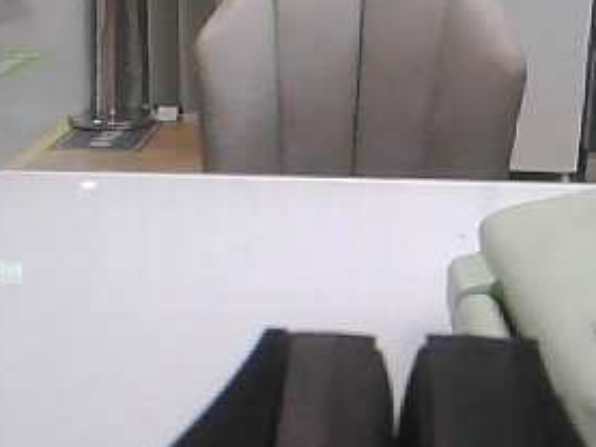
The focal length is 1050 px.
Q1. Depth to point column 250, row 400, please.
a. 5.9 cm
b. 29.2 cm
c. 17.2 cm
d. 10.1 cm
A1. d

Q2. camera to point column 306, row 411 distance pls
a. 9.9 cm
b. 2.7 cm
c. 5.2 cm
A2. a

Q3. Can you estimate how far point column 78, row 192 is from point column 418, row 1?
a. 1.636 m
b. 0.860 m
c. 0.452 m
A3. b

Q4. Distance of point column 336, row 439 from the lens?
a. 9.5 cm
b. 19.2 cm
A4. a

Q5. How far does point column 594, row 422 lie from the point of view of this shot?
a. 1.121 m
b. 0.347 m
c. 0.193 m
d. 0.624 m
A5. b

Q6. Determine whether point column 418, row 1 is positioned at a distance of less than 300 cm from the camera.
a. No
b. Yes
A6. b

